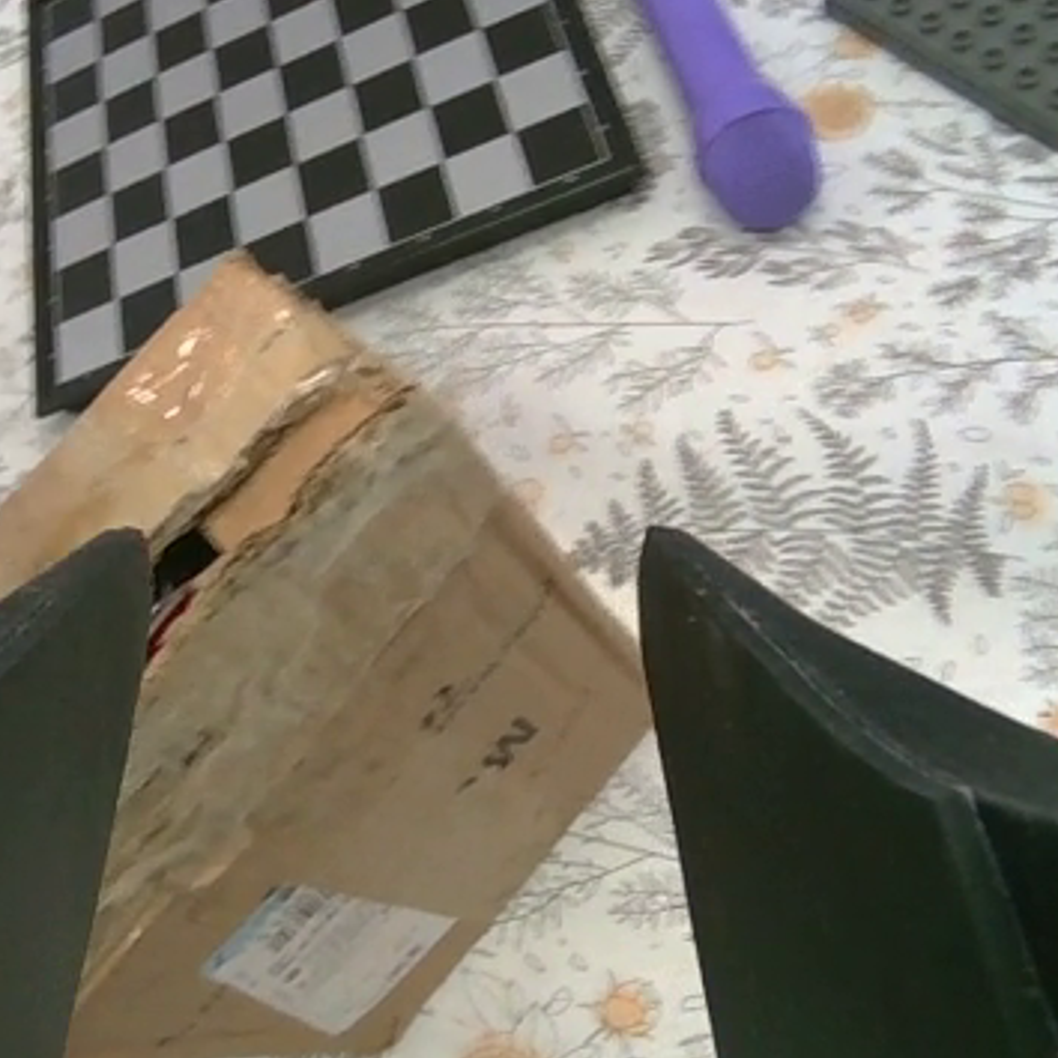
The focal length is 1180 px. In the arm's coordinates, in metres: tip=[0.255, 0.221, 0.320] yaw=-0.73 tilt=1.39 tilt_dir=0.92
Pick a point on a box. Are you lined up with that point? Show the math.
Box: pixel (393, 694)
Where the gripper would land if lowered straight down: (744, 867)
Offset right in the image ≈ -0.051 m
Offset up in the image ≈ 0.018 m
Image right, in the arm's axes = (cos(yaw), sin(yaw)) = (cos(-0.73), sin(-0.73)) = (0.745, -0.667)
Image up, in the arm's axes = (-sin(yaw), cos(yaw)) = (0.667, 0.745)
Move = offset right × image right + offset up × image up = -0.051 × (0.745, -0.667) + 0.018 × (0.667, 0.745) = (-0.026, 0.047) m
Target = tip + move = (0.255, 0.221) + (-0.026, 0.047) = (0.229, 0.268) m
Length of the move = √((-0.026)² + 0.047²) = 0.054 m
Lined up (within 0.02 m)? 0.054 ≥ 0.02, so no
